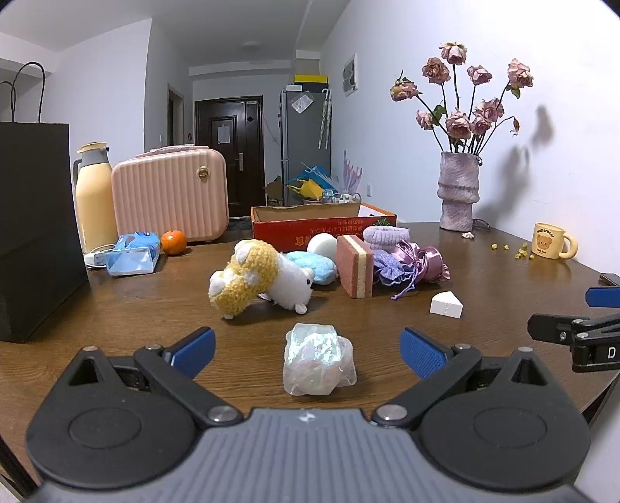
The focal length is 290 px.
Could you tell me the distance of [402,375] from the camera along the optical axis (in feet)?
0.84

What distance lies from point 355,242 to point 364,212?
410 mm

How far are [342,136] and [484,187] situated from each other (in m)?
2.04

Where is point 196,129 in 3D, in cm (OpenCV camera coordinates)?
(-192.5, -222.7, 437.6)

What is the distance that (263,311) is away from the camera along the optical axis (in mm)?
384

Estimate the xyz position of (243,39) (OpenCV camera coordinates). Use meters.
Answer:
(-0.878, -2.953, 3.018)

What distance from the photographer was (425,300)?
0.40 meters

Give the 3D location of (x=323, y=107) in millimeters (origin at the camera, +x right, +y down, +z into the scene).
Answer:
(173, -1732, 3015)

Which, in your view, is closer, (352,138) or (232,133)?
(352,138)

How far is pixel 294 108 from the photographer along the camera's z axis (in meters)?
2.97

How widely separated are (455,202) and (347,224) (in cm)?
39.5

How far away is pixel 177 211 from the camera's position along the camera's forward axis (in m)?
0.66

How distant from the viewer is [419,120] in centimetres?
78.3

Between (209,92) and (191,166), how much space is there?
15.148 feet

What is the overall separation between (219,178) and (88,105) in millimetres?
2906

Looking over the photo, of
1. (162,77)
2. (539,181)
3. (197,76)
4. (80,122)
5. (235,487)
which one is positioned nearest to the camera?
(235,487)

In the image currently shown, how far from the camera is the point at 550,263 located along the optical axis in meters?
0.53

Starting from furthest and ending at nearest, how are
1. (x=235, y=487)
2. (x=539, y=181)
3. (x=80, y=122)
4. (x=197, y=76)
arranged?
1. (x=197, y=76)
2. (x=80, y=122)
3. (x=539, y=181)
4. (x=235, y=487)

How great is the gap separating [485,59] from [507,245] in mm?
711

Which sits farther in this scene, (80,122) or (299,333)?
(80,122)

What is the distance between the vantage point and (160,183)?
62.9 centimetres

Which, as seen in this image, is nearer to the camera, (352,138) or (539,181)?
(539,181)

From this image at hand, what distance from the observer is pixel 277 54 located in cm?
365.5
